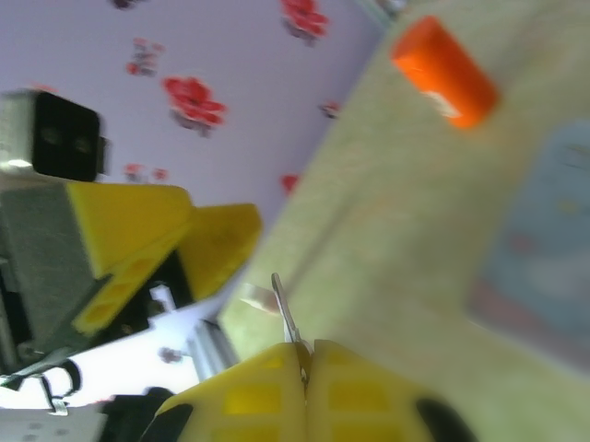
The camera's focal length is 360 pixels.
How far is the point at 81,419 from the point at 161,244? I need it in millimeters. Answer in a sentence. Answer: The segment joining the point at 81,419 and the point at 161,244 has a length of 322 mm.
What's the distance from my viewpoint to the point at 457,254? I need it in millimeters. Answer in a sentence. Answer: The point at 457,254 sits 311 mm from the camera.
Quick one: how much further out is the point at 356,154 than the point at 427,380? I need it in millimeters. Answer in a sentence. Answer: Subtracting the depth of the point at 427,380 from that of the point at 356,154 gives 264 mm.
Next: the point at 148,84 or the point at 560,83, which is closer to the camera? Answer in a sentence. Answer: Of the point at 148,84 and the point at 560,83, the lower depth value goes to the point at 560,83.
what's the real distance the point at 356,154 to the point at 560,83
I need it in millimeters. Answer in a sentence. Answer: In the real scene, the point at 356,154 and the point at 560,83 are separated by 270 mm, point to point.
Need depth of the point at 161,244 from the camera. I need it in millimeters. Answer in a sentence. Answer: Looking through the camera, the point at 161,244 is about 127 mm away.
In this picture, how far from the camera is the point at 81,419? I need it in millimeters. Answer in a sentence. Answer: The point at 81,419 appears at a camera distance of 340 mm.
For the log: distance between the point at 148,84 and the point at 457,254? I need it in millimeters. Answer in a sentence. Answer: The direct distance between the point at 148,84 and the point at 457,254 works out to 557 mm.
